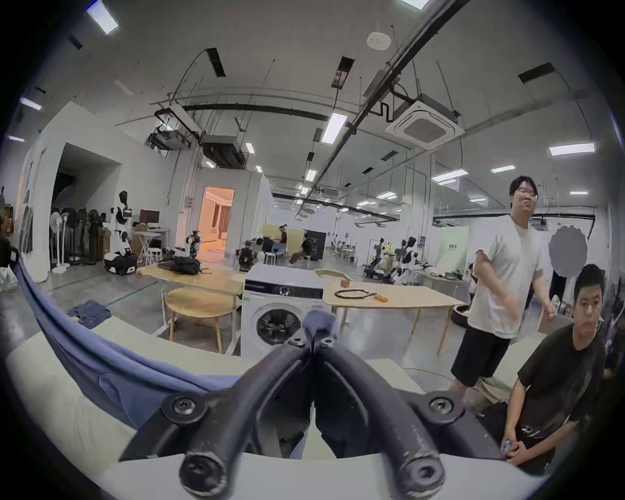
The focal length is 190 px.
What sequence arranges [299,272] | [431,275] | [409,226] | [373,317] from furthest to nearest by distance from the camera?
[409,226], [431,275], [373,317], [299,272]

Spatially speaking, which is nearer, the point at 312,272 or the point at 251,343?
the point at 251,343

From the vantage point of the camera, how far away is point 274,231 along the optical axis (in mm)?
7007

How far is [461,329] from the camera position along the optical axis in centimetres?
246.6

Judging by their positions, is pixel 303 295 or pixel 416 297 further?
pixel 416 297

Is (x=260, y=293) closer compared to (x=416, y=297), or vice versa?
(x=260, y=293)

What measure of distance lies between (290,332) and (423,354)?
69.72 inches

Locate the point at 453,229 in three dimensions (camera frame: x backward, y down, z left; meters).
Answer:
(-3.996, -0.564, -3.774)

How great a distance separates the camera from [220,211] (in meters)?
5.895

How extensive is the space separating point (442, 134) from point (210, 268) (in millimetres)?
3823

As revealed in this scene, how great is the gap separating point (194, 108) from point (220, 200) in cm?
349.5

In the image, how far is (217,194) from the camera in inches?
228.71

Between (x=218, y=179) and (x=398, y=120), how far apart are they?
5.625m

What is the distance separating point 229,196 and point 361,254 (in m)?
5.448

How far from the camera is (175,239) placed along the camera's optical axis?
4.737 m

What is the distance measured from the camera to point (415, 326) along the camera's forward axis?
2320 mm

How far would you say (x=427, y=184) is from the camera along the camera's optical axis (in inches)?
227.50

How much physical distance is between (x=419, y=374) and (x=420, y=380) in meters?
0.104

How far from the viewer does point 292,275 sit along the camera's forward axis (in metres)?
1.548

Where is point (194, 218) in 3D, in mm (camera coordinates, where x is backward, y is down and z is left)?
(-5462, -1079, 4036)

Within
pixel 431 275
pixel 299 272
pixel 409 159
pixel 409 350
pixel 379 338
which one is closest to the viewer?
pixel 299 272

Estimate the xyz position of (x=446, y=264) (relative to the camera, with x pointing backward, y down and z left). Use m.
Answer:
(-4.076, 0.373, -3.547)

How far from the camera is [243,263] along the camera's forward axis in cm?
258.4
